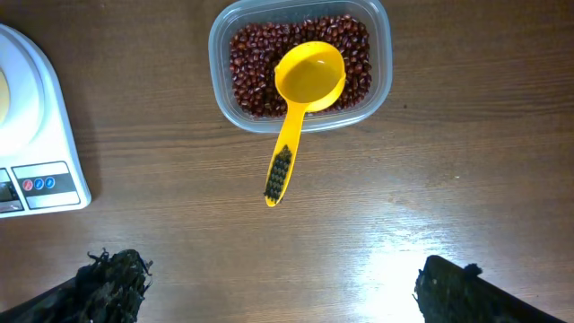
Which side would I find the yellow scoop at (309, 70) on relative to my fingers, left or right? That's right.
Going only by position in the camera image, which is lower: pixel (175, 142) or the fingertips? In the camera image, the fingertips appear lower than pixel (175, 142).
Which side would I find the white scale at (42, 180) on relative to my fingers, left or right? That's left.
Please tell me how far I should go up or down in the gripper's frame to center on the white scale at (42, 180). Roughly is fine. Move 4 inches down.
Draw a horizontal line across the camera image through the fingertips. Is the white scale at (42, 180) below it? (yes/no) No.
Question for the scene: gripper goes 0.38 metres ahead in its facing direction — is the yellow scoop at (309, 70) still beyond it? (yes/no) no
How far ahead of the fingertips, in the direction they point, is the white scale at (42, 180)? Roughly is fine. 9 inches along the approach axis.
